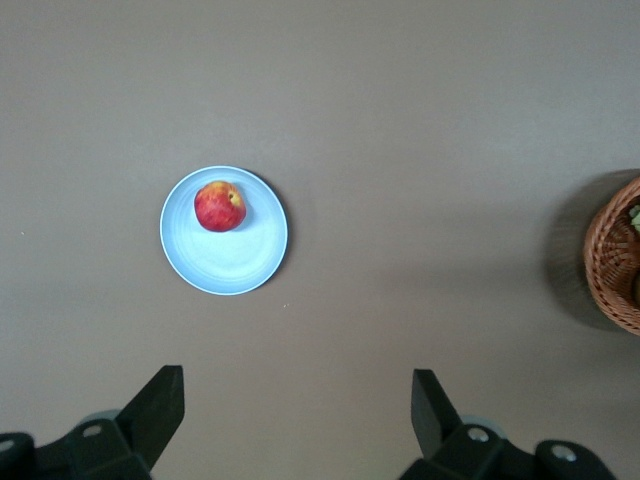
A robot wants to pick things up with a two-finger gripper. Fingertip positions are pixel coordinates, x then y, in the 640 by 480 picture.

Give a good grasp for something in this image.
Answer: [[190, 211], [248, 201]]

